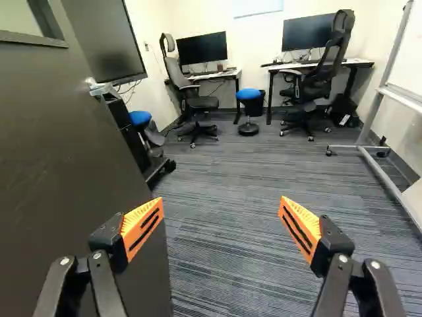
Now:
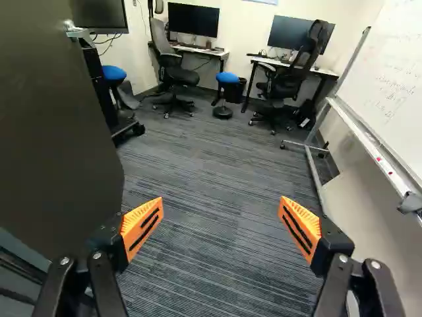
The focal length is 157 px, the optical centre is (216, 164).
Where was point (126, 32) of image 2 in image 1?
[145, 76]
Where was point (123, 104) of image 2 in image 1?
[151, 143]
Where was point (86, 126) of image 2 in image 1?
[125, 185]
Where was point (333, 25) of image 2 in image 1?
[352, 12]
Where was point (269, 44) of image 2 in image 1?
[283, 50]
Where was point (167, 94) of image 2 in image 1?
[188, 124]
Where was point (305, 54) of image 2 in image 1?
[334, 48]
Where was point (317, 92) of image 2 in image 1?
[349, 84]
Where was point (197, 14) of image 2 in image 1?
[205, 43]
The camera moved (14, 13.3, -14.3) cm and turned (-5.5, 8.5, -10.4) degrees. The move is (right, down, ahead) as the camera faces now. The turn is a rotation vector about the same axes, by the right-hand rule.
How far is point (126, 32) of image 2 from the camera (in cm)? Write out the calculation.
In image 1: (145, 76)
Lens distortion: small
Corrected for the turn = (145, 76) rotated by (5.5, -8.5, 10.4) degrees = (130, 31)
Disparity in x = 130 − 126 = 4 px, too small to triangulate
Depth by eye ≈ 158.0 cm
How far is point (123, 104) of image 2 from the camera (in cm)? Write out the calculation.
In image 1: (151, 143)
Lens distortion: small
Corrected for the turn = (151, 143) rotated by (5.5, -8.5, 10.4) degrees = (127, 110)
Disparity in y = 110 − 104 = 6 px, too small to triangulate
Depth by eye ≈ 222.2 cm
